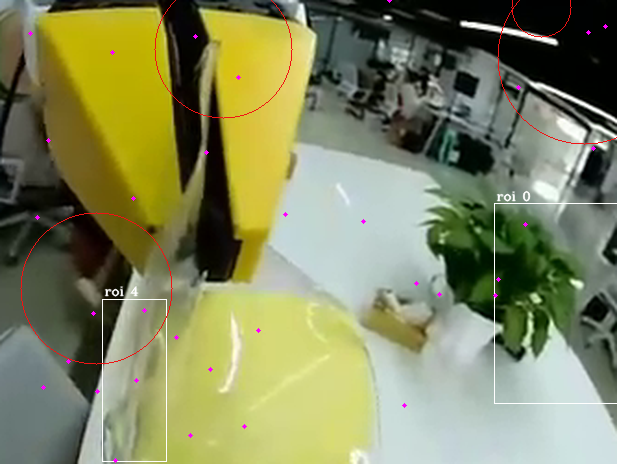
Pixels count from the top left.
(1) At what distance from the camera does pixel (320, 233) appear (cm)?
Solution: 106 cm.
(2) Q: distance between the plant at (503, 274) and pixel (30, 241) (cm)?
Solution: 232 cm.
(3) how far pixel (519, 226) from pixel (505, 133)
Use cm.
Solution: 593 cm.
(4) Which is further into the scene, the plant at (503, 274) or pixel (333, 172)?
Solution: Pixel (333, 172).
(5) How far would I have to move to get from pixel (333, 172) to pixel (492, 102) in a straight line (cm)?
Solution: 522 cm.
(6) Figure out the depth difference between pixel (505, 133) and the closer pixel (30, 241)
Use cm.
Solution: 372 cm.
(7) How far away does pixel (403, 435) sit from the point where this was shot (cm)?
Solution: 56 cm.
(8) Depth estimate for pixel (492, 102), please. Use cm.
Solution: 548 cm.
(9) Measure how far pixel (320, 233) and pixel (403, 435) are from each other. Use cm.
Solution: 60 cm.
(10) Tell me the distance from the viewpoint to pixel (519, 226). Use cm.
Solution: 62 cm.
